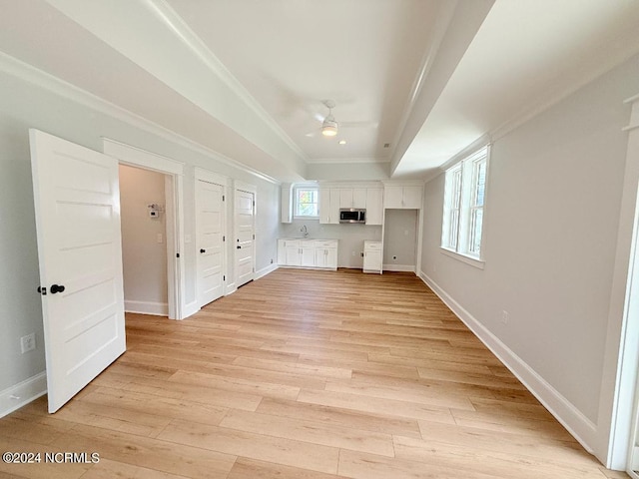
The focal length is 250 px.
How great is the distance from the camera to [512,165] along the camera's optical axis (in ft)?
8.24

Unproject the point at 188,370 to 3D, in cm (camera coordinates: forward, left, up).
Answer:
(230, 122, -122)

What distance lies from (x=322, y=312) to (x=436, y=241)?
9.68ft

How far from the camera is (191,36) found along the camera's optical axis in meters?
2.02

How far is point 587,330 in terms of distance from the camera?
63.7 inches

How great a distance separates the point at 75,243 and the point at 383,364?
112 inches

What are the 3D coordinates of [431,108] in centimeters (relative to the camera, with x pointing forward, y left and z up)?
(227, -102, 120)

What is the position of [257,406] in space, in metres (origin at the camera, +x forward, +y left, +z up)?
(1.87, 0.47, -1.26)

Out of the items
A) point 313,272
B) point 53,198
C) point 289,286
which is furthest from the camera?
point 313,272

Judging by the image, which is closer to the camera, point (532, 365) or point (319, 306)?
point (532, 365)

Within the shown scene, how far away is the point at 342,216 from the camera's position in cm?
685

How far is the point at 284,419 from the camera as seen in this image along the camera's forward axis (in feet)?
5.74

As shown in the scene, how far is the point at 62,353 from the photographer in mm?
1829

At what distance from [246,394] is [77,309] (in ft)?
4.92

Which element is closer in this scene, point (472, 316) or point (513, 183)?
point (513, 183)

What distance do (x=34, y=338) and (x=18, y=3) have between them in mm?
2170

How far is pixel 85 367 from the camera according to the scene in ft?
6.73

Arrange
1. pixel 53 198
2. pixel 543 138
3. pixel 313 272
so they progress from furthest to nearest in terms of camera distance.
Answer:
pixel 313 272 → pixel 543 138 → pixel 53 198

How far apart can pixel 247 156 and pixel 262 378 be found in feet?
10.5

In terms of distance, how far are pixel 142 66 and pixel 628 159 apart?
2.99 m

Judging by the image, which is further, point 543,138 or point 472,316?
point 472,316

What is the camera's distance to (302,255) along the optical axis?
709 centimetres

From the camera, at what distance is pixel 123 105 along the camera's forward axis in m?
2.30
